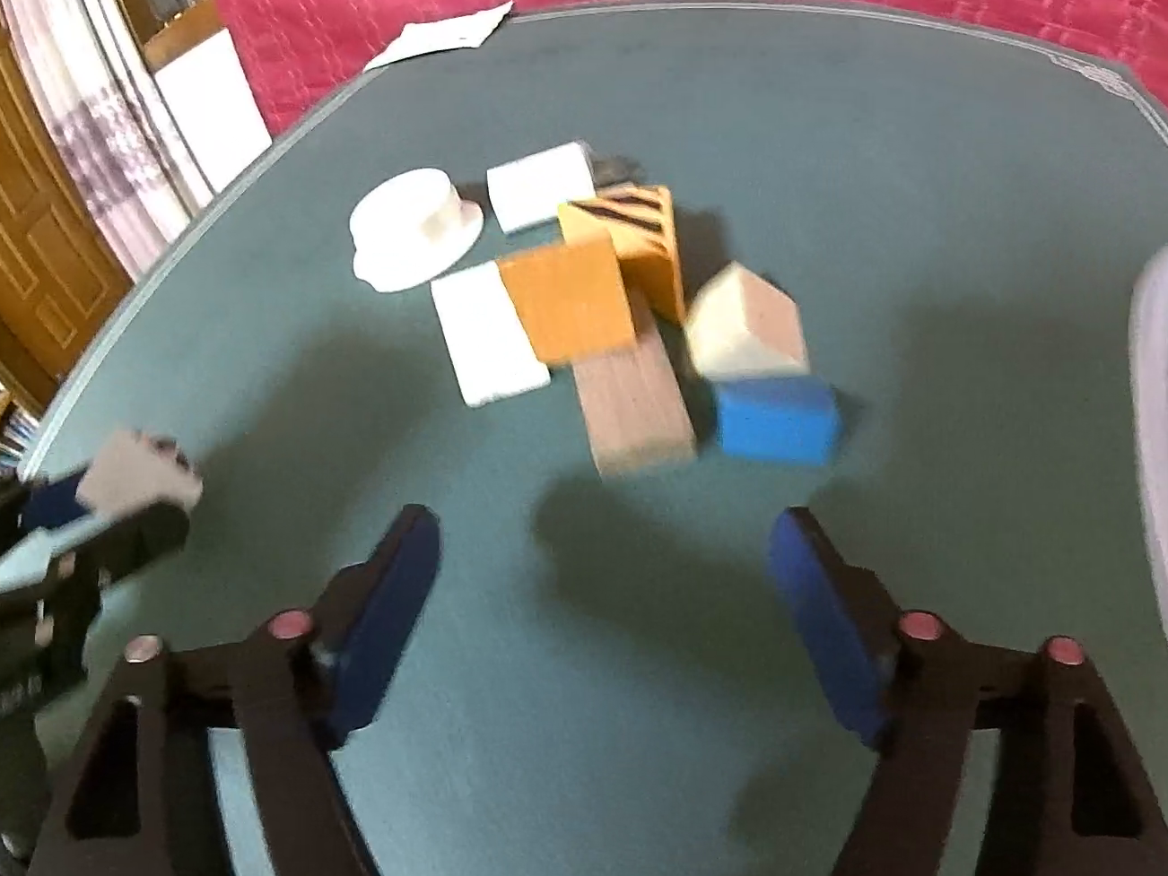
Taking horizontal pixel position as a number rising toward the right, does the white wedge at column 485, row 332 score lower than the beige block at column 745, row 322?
yes

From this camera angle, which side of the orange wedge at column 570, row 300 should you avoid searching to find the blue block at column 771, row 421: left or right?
left

